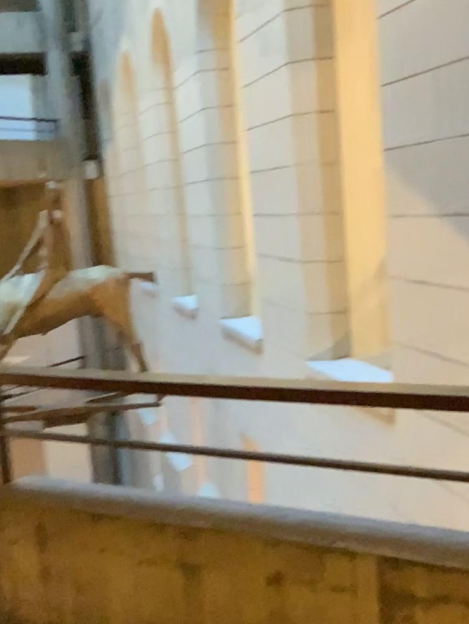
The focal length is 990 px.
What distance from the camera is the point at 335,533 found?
112 inches

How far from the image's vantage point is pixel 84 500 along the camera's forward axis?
133 inches

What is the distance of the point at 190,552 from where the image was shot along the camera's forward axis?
312 cm

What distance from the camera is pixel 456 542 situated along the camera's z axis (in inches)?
104
